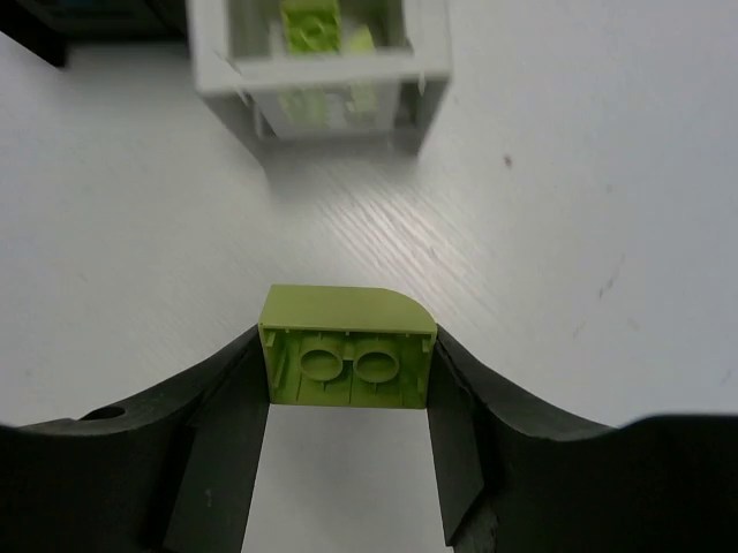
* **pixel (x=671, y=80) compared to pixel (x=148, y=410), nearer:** pixel (x=148, y=410)
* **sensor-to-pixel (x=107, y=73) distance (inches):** 12.4
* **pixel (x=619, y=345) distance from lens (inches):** 12.3
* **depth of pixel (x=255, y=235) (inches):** 12.4
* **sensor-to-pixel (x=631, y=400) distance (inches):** 12.3
